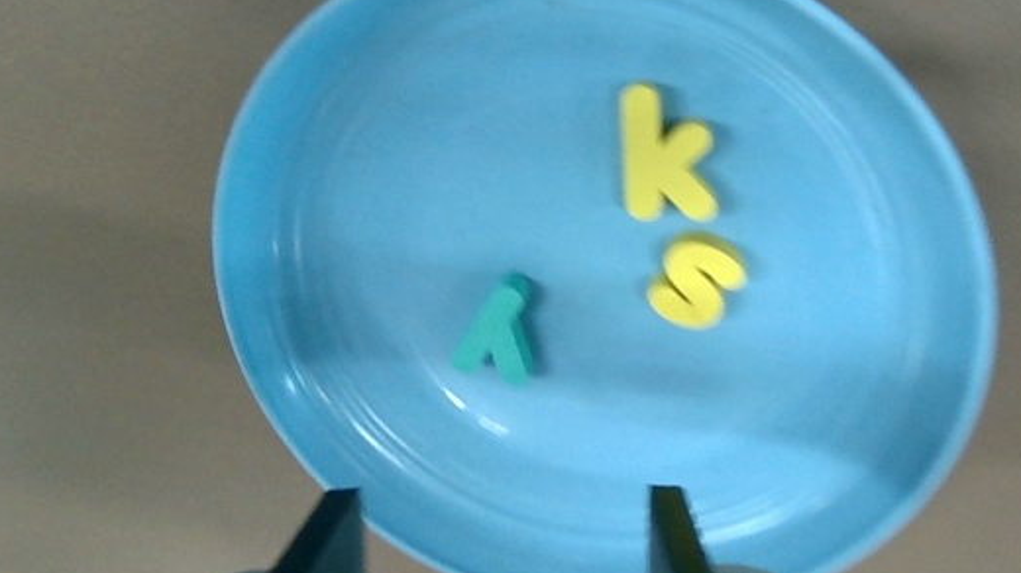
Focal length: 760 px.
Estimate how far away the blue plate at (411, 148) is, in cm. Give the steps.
Physical size ≈ 19.2 cm
Edge pixels: (230, 335), (976, 203)
Apparent size = √((976 − 230)² + (335 − 203)²) = 758 px
Depth = focal length × physical size ÷ apparent size = 760 × 19.2 ÷ 758 = 19.3 cm
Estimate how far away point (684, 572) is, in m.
0.12
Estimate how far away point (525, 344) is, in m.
0.22
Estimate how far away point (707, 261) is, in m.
0.19
